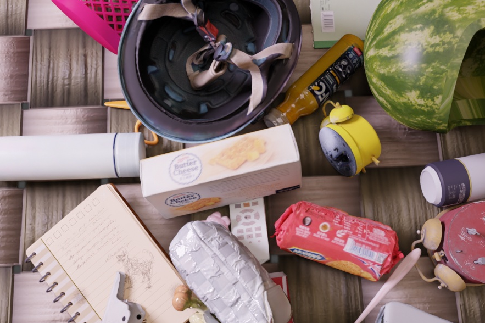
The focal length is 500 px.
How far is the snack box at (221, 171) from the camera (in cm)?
68.9
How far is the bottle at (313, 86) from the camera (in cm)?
75.9
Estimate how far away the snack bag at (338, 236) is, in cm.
70.0
